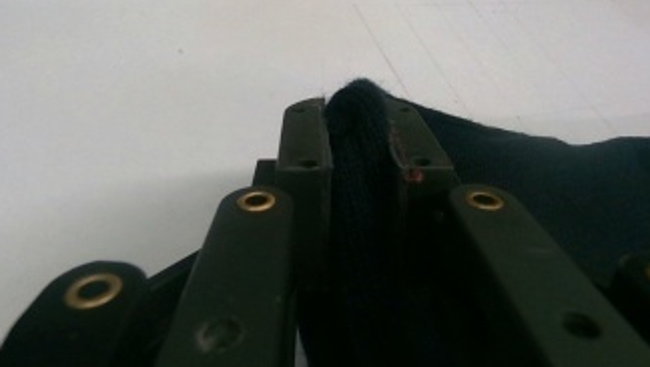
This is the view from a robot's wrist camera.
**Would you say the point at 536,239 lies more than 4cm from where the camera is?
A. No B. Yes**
B

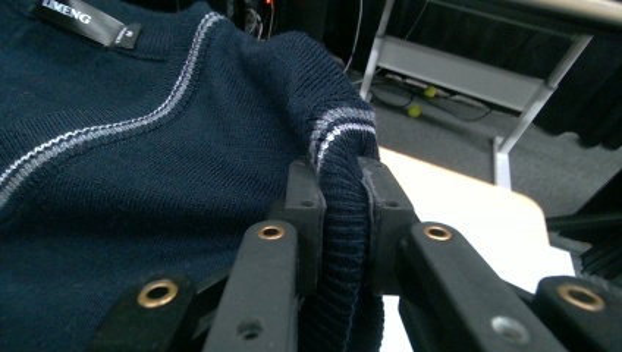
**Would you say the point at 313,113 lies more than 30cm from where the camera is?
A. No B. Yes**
A

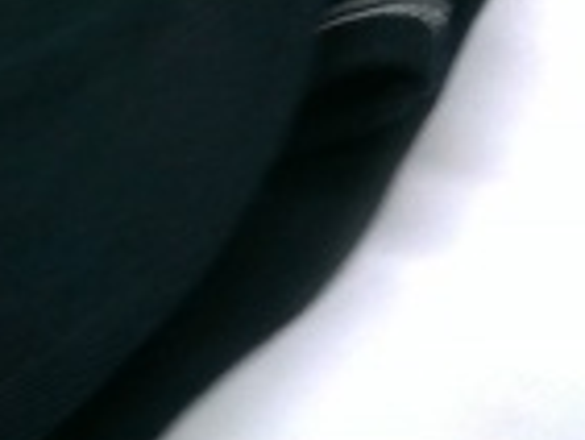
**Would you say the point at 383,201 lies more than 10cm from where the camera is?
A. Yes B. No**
A

